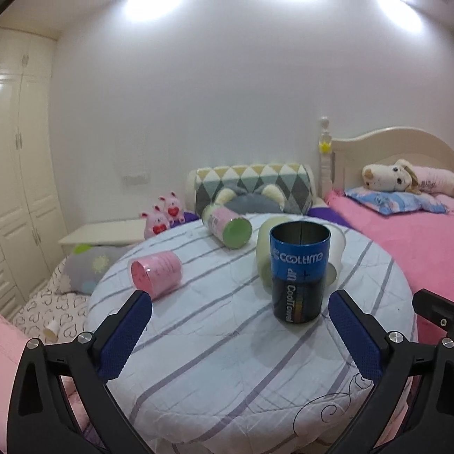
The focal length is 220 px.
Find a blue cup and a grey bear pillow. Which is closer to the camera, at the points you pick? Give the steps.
Blue cup: pixel (298, 306), depth ≈ 21.7 cm
Grey bear pillow: pixel (87, 265), depth ≈ 96.8 cm
Comparison: 21.7 < 96.8
Closer: blue cup
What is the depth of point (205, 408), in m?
0.137
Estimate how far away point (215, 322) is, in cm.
24.3
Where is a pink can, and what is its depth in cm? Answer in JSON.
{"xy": [156, 273], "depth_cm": 27.1}
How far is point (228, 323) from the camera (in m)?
0.240
